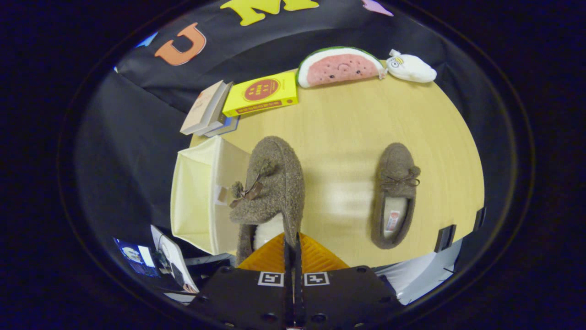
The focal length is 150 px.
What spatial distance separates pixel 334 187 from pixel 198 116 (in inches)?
21.10

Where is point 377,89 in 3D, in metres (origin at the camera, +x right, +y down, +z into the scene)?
(0.261, -0.292, 0.362)

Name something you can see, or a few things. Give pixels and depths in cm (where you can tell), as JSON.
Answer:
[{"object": "wooden table", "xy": [338, 128], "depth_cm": 36.0}, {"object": "cream fabric storage box", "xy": [194, 197], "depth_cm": 35.5}, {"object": "white plush toy", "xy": [410, 67]}, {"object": "fuzzy brown slipper", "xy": [271, 183]}, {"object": "watermelon plush", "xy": [339, 66], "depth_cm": 32.8}, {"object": "yellow book", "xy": [262, 93], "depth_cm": 42.5}]

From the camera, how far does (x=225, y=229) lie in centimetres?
22.2

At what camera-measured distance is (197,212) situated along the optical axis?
34.8 cm

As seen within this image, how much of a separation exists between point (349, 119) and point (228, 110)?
38.8 centimetres

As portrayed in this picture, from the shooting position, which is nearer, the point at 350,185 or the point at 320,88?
the point at 350,185

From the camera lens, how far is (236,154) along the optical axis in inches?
12.08

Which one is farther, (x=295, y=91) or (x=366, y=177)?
(x=295, y=91)

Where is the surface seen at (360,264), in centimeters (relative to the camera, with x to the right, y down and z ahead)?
(13.6, 24.0, 22.7)

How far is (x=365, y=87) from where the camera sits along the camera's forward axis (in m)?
0.379

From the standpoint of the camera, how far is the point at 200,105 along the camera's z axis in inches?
18.03

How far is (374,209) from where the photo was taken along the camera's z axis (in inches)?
9.71

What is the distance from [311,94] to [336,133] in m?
0.206

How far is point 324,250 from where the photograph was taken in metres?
0.098

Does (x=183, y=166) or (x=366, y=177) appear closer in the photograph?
(x=366, y=177)

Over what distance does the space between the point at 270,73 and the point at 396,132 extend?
689 millimetres

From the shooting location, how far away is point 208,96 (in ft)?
1.513
